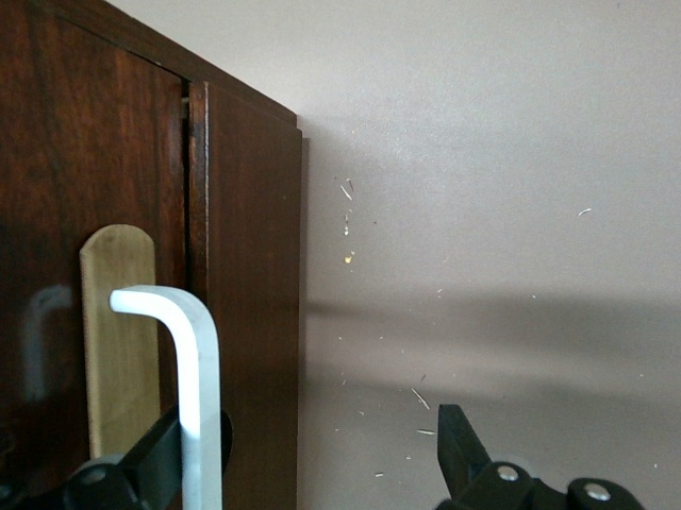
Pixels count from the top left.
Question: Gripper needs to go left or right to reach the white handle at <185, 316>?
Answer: left

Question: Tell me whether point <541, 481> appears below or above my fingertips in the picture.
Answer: below

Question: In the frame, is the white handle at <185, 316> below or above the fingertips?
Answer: above

